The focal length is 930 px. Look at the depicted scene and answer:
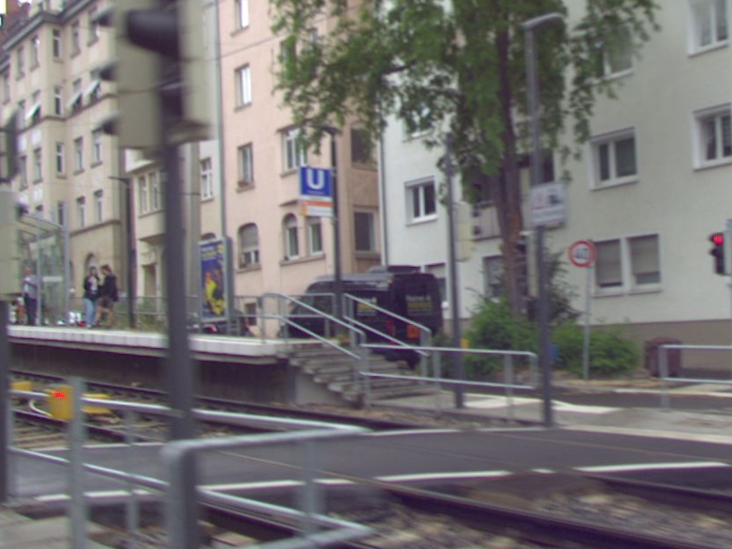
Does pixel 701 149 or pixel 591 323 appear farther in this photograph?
pixel 591 323

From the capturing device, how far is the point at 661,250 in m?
22.7

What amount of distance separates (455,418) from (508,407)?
4.96 feet

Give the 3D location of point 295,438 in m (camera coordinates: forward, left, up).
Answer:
(11.93, 0.86, -2.02)

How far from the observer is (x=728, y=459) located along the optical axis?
29.7ft

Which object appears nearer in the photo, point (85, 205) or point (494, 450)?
point (494, 450)

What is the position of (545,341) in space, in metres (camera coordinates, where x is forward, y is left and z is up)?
(20.76, -4.10, -1.47)

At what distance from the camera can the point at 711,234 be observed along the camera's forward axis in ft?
70.9

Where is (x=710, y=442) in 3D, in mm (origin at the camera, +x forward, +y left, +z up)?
(10337, -3988, -1886)

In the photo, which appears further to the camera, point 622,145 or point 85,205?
point 85,205

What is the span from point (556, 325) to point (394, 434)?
1063 cm

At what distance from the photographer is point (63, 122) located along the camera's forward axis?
188ft

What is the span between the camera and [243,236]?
40.5 meters

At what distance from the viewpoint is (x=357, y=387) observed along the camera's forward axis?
52.8ft

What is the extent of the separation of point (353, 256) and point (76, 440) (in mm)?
22101

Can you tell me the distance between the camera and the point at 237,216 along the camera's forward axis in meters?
40.6

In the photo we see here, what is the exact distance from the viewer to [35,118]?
57.8 metres

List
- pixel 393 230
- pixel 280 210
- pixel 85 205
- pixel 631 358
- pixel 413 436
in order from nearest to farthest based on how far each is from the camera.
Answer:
pixel 413 436, pixel 631 358, pixel 393 230, pixel 280 210, pixel 85 205

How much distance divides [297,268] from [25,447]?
23.7 m

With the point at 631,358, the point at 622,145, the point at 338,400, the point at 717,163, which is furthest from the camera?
the point at 622,145

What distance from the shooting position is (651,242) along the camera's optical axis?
23170 mm

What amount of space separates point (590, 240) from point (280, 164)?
16.2m

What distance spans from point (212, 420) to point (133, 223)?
3754 cm
